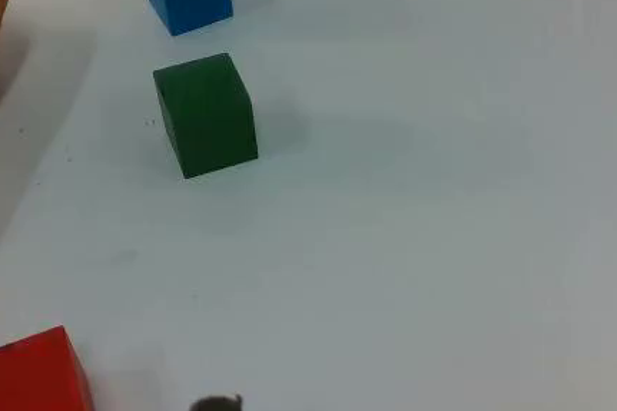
Verify: width of the green block > 8 cm? no
Depth estimate for the green block, please. Answer in a sentence. Relative to the camera, the green block sits at a depth of 51.0 cm.
